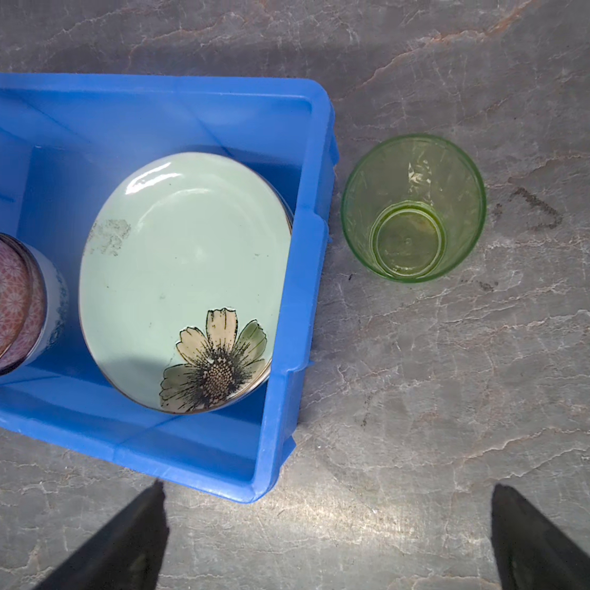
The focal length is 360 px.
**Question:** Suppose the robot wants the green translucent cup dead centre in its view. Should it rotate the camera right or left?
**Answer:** right

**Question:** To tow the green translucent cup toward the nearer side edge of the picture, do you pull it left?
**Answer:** no

